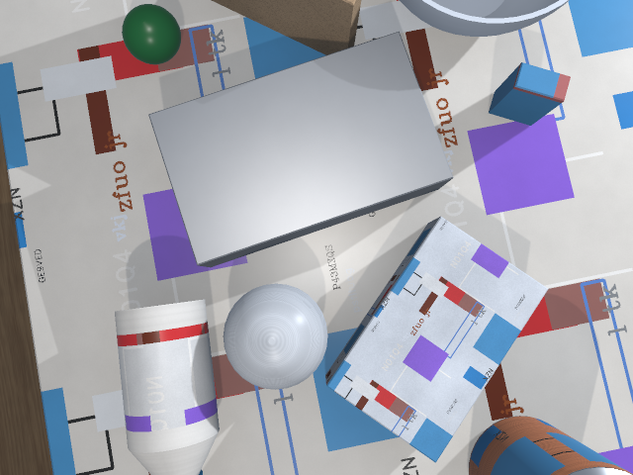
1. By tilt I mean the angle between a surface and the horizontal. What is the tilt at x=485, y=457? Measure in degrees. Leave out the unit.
90
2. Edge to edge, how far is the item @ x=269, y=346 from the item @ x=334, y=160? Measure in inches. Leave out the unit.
1.0
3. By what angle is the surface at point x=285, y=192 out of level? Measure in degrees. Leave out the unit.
0
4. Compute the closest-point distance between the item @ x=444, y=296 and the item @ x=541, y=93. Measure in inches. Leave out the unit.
3.7
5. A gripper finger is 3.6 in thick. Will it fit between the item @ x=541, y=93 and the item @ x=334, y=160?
no
